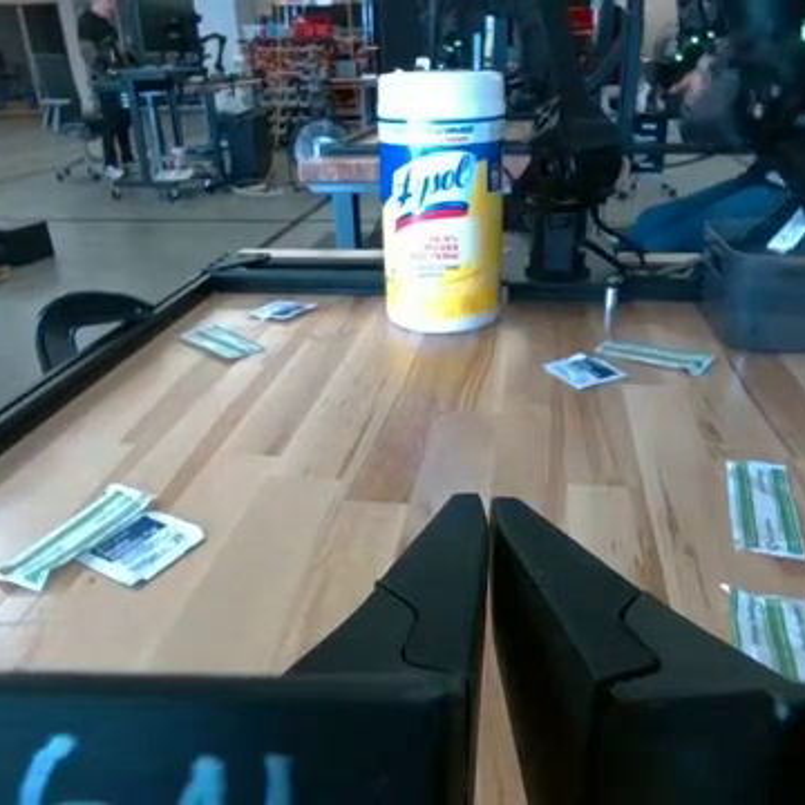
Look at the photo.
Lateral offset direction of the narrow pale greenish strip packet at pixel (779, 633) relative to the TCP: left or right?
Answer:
right
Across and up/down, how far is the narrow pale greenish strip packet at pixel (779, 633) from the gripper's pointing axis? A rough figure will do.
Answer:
141 millimetres to the right / 142 millimetres down
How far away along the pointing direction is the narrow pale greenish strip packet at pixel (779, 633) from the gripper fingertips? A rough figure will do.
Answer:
about 165 millimetres
